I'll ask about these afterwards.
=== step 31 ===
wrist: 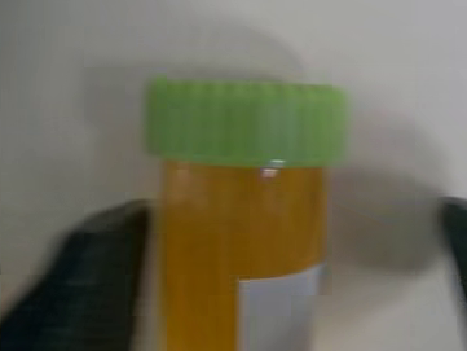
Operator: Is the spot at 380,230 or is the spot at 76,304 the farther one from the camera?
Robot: the spot at 380,230
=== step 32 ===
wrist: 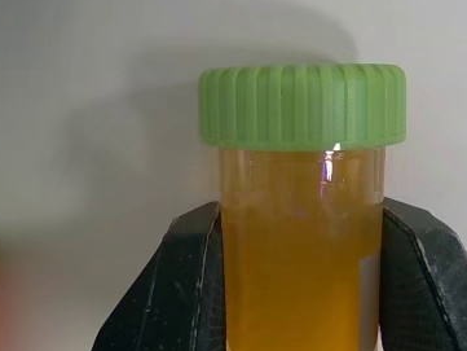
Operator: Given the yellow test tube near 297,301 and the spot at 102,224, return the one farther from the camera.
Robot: the spot at 102,224
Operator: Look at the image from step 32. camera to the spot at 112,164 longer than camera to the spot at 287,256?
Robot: yes
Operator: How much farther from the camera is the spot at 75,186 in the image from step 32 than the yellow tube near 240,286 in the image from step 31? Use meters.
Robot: 0.025 m
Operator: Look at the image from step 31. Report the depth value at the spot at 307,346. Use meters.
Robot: 0.097 m
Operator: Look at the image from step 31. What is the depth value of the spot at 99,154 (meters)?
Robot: 0.109 m
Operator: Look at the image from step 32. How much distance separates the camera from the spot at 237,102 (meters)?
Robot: 0.089 m
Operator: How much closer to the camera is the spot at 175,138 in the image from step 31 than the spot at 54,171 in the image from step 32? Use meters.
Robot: 0.024 m
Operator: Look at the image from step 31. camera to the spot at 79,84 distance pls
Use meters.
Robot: 0.108 m
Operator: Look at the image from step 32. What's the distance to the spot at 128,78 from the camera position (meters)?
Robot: 0.105 m
